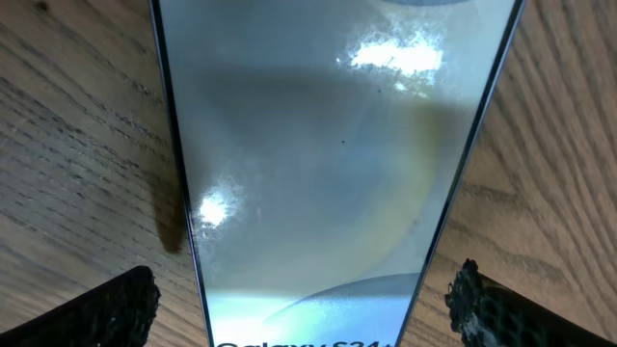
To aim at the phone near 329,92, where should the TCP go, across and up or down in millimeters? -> 6 right, 57 up
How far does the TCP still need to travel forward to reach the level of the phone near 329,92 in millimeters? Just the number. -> 7
